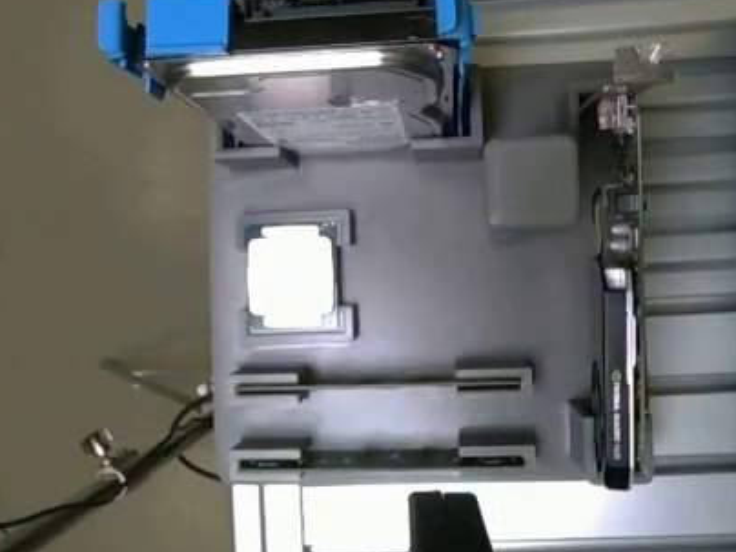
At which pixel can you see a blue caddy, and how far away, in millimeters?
(306,64), 222 millimeters

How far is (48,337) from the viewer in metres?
1.29

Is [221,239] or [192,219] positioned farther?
[192,219]

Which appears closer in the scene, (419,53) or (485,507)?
(419,53)

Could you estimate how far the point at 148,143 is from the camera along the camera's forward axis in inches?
49.81

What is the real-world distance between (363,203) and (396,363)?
0.08 meters

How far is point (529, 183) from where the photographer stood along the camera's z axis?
0.22m

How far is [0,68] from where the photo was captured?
1303 mm

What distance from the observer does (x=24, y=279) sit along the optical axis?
129.3 centimetres

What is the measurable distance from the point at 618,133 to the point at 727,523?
0.677ft

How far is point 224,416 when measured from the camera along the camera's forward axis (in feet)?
1.22

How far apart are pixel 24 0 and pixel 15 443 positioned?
0.80 metres

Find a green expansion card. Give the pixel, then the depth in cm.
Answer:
(616, 296), 27.6 cm

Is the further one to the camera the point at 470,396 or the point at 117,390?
the point at 117,390

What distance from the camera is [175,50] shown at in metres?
0.22

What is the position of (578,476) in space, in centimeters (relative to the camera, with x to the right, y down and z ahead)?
(10.4, 9.8, 35.3)

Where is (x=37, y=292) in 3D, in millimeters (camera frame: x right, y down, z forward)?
(-588, 28, 1290)

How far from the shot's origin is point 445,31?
0.20 m

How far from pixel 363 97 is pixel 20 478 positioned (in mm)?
1278

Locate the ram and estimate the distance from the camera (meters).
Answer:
(379, 456), 0.357 meters

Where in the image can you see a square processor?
(296,276)

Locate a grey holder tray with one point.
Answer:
(536,188)
